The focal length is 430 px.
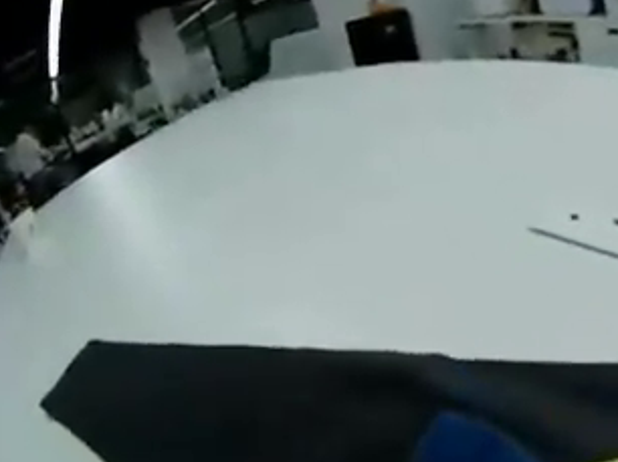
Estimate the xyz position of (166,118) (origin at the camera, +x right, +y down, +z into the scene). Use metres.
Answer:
(-1.665, -1.320, 4.643)

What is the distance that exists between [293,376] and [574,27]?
2223 millimetres

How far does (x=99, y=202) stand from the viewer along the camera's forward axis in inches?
35.02

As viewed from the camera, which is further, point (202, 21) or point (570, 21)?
point (202, 21)

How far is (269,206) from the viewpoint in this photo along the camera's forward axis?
47.7 cm

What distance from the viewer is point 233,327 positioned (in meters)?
0.303

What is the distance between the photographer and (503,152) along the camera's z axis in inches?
16.16

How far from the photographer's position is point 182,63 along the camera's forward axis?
4.615 meters

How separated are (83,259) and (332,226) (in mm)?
428

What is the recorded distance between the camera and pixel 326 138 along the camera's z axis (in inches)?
25.09

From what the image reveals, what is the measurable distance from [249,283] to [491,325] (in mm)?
199

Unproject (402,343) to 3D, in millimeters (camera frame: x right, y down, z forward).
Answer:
(53, 64, 233)

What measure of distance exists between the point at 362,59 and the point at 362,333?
2.519 m

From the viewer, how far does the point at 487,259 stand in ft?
0.894

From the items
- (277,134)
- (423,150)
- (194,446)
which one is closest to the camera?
(194,446)

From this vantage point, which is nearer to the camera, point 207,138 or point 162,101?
point 207,138

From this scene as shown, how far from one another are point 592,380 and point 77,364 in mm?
401

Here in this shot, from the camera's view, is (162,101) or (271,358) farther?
(162,101)

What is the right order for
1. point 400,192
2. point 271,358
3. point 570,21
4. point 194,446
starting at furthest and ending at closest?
point 570,21 > point 400,192 > point 271,358 > point 194,446

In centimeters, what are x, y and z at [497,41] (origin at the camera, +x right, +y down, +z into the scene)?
(116.8, -131.8, 246.5)

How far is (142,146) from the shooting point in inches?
54.11

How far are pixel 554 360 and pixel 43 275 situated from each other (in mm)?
740

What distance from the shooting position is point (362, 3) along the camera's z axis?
8.631 feet
